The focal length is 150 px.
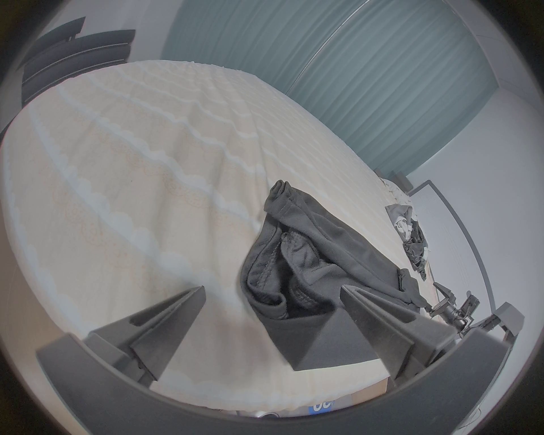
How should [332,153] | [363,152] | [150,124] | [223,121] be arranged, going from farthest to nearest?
[363,152], [332,153], [223,121], [150,124]

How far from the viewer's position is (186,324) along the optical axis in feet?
0.215

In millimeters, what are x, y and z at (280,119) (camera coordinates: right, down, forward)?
(34, -312, 413)

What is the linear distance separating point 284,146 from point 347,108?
4.858 ft

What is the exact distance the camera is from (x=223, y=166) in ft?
0.564

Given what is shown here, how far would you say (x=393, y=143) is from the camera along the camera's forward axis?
1260mm

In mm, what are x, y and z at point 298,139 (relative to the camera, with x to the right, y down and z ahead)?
(82, -228, 389)

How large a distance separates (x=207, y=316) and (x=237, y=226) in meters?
0.082

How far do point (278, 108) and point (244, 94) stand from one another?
0.155 metres

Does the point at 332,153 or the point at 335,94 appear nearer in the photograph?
the point at 332,153

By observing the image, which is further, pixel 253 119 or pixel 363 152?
pixel 363 152

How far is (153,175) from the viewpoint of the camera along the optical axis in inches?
4.47

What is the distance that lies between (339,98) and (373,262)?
1.612m

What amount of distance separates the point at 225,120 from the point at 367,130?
5.612 feet

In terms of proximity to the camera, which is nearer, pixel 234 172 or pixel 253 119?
pixel 234 172

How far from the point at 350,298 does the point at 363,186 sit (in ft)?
2.067

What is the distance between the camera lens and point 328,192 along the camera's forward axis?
0.299 meters

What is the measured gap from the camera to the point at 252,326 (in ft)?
0.313

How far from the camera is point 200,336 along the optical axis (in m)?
0.075

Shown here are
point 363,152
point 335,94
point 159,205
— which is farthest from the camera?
point 363,152

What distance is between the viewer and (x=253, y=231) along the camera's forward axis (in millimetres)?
148

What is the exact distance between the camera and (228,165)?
0.178 meters

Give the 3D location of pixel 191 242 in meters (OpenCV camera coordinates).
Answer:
(-0.062, 0.019, 0.108)
